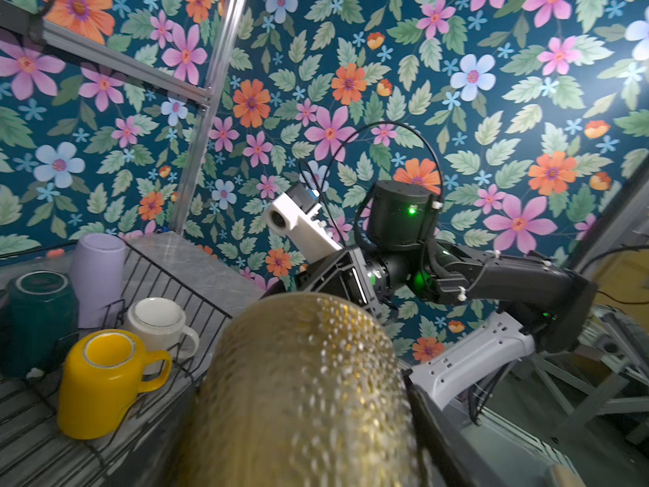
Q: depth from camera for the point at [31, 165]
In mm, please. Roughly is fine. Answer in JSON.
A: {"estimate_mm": 469}
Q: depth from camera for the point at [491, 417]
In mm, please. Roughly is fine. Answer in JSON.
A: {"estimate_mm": 786}
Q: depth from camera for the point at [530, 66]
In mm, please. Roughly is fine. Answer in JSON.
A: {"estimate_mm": 610}
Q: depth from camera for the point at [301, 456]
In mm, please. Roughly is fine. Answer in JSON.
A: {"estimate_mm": 55}
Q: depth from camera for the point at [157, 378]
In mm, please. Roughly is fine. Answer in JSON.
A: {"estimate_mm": 370}
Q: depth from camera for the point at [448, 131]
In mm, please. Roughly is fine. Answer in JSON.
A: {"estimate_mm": 670}
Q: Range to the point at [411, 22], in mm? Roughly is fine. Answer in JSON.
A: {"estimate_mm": 644}
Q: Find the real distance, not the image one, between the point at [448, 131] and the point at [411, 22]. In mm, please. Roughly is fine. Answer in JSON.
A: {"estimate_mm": 246}
